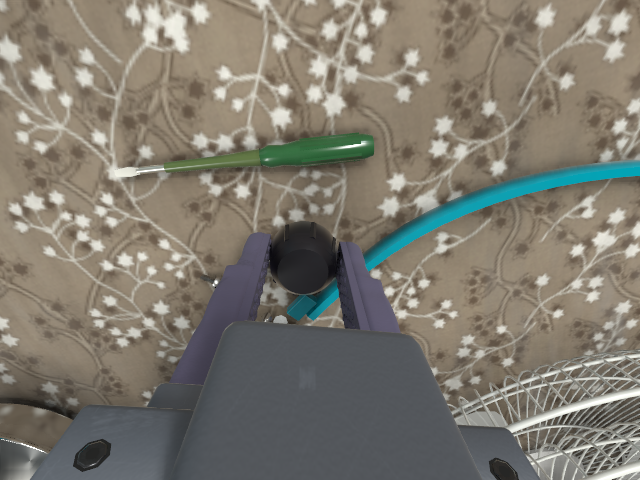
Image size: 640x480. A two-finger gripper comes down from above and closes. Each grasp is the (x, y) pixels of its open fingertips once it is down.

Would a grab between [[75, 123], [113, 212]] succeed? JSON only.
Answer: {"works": false, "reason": "misses"}

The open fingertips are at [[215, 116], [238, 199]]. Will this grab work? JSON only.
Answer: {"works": true}

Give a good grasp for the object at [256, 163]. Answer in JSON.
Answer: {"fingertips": [[240, 127], [248, 184]]}

